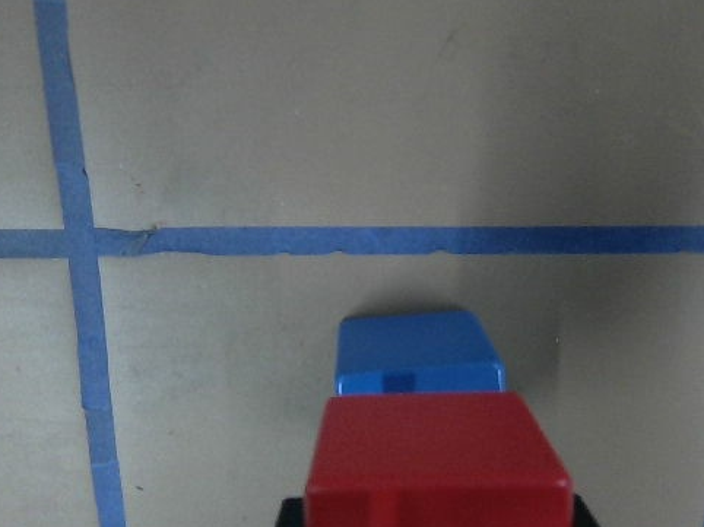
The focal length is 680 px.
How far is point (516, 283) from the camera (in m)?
0.24
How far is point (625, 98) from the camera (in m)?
0.22
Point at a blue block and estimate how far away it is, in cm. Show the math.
Location: (418, 355)
Edges: (338, 354), (494, 350)
Size in the image = √((494 − 338)² + (354 − 350)²) = 156 px
Physical size ≈ 4.8 cm
Distance from the camera = focal length × physical size ÷ size in the image = 680 × 4.8 ÷ 156 = 20.9 cm
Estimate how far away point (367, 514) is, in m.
0.13
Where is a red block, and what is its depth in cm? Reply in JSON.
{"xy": [438, 492], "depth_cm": 12.9}
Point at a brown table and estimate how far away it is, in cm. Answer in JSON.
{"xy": [346, 85], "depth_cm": 21.7}
